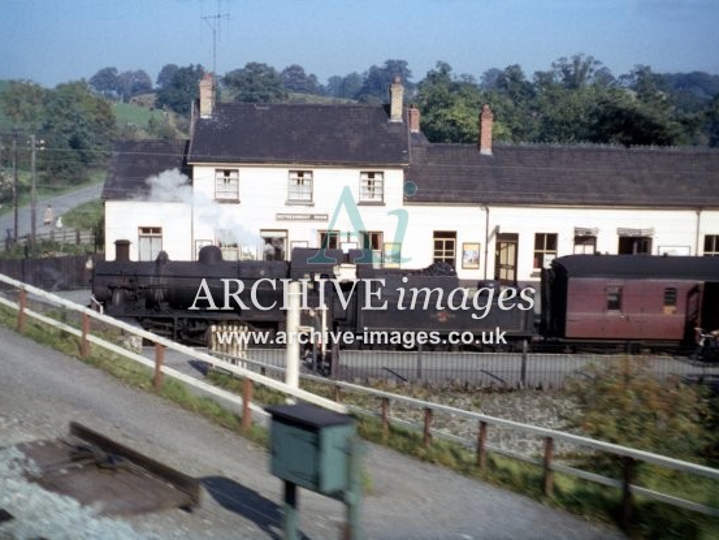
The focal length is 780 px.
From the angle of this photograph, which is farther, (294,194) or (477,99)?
(477,99)

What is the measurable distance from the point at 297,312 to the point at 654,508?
523 centimetres

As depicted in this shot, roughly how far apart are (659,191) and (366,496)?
25.7 m

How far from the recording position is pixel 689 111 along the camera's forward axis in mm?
49545

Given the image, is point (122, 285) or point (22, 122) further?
point (22, 122)

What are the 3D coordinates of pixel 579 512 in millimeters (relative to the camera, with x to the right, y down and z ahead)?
(1914, 2107, 6827)

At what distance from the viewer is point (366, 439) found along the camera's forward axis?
381 inches

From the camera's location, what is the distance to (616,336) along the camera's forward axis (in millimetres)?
21822

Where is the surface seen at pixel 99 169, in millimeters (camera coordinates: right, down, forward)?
(-17244, -6639, 51983)

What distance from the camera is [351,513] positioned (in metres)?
5.10

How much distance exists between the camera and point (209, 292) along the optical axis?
21.2 m

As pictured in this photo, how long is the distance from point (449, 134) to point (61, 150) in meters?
24.2

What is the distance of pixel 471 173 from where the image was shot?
30559 mm

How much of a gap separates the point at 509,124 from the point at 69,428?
55.3 meters

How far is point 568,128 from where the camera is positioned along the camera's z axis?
174 ft

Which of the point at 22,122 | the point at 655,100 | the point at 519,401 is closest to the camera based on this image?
the point at 519,401

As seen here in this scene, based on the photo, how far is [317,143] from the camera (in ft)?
92.6

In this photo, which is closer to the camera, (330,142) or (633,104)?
(330,142)

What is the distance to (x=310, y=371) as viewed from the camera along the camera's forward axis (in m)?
18.6

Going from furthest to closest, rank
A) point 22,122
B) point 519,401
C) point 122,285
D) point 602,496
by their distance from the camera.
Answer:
point 22,122, point 122,285, point 519,401, point 602,496

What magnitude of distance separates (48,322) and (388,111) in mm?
21556

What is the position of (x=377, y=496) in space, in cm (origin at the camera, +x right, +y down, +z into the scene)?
(16, 205, 709)

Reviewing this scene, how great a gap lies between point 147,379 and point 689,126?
37.1 m
